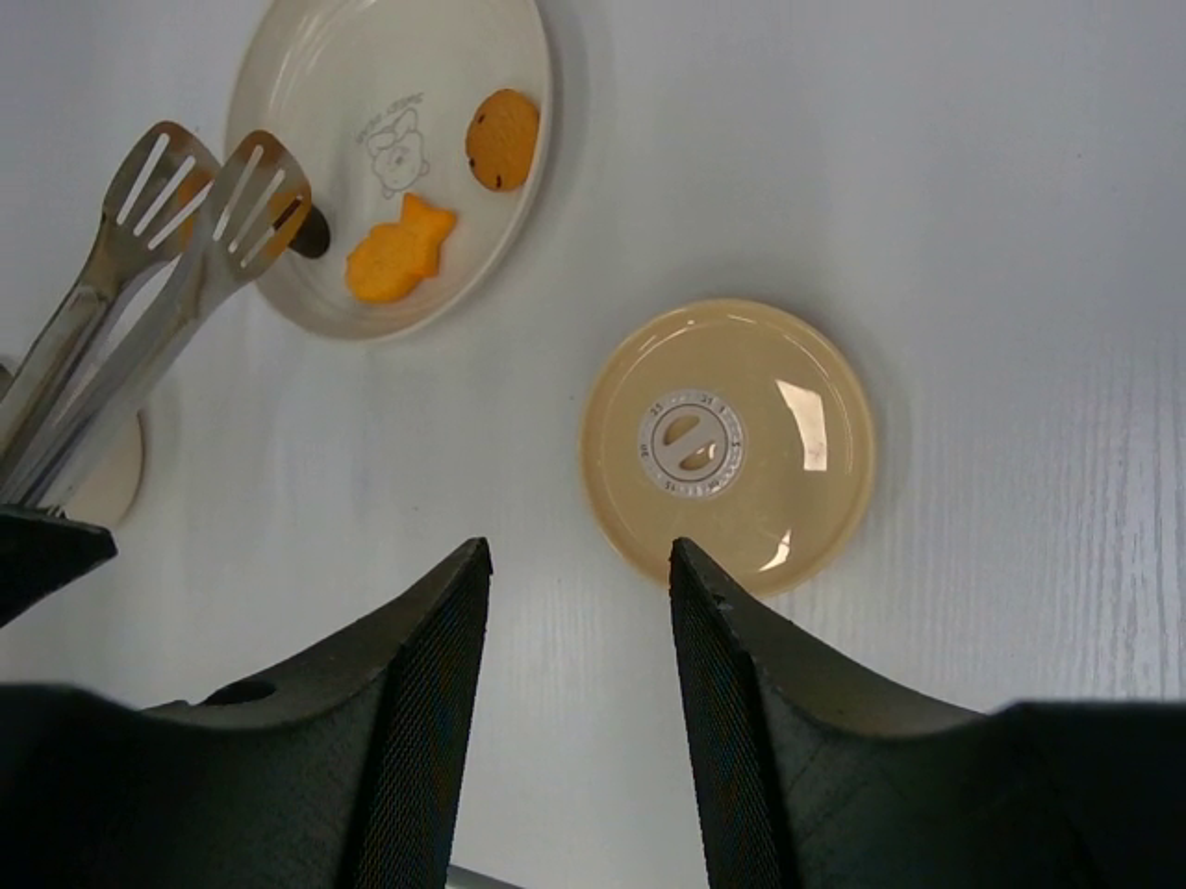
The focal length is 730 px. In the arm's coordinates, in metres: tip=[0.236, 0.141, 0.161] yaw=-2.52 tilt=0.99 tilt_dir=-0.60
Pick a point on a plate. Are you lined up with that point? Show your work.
Plate: at (373, 87)
Spot straight below the gripper: (747, 515)
Error right in the picture ≈ -0.188 m
Error up in the picture ≈ 0.208 m
Picture right, in the arm's axes = (cos(yaw), sin(yaw)) = (cos(-2.52), sin(-2.52)) = (-0.813, -0.582)
Picture up, in the arm's axes = (-sin(yaw), cos(yaw)) = (0.582, -0.813)
Move = error right * picture right + error up * picture up = -0.188 * (-0.813, -0.582) + 0.208 * (0.582, -0.813) = (0.274, -0.060) m
Goal = tip + move = (0.236, 0.141) + (0.274, -0.060) = (0.510, 0.081) m
Length of the move = sqrt(0.274^2 + (-0.060)^2) = 0.280 m
Lined up (within 0.02 m)? 0.280 >= 0.02, so no
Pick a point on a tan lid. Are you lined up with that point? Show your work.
Tan lid: at (727, 436)
Spot straight below the gripper: (747, 515)
Error right in the picture ≈ -0.008 m
Error up in the picture ≈ 0.029 m
Picture right, in the arm's axes = (cos(yaw), sin(yaw)) = (cos(-2.52), sin(-2.52)) = (-0.813, -0.582)
Picture up, in the arm's axes = (-sin(yaw), cos(yaw)) = (0.582, -0.813)
Move = error right * picture right + error up * picture up = -0.008 * (-0.813, -0.582) + 0.029 * (0.582, -0.813) = (0.023, -0.019) m
Goal = tip + move = (0.236, 0.141) + (0.023, -0.019) = (0.259, 0.122) m
Length of the move = sqrt(0.023^2 + (-0.019)^2) = 0.030 m
Lined up (within 0.02 m)? 0.030 >= 0.02, so no
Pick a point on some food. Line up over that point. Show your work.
Food: at (504, 128)
Spot straight below the gripper: (747, 515)
Error right in the picture ≈ -0.105 m
Error up in the picture ≈ 0.166 m
Picture right, in the arm's axes = (cos(yaw), sin(yaw)) = (cos(-2.52), sin(-2.52)) = (-0.813, -0.582)
Picture up, in the arm's axes = (-sin(yaw), cos(yaw)) = (0.582, -0.813)
Move = error right * picture right + error up * picture up = -0.105 * (-0.813, -0.582) + 0.166 * (0.582, -0.813) = (0.182, -0.074) m
Goal = tip + move = (0.236, 0.141) + (0.182, -0.074) = (0.418, 0.067) m
Length of the move = sqrt(0.182^2 + (-0.074)^2) = 0.196 m
Lined up already (within 0.02 m)? 0.196 >= 0.02, so no
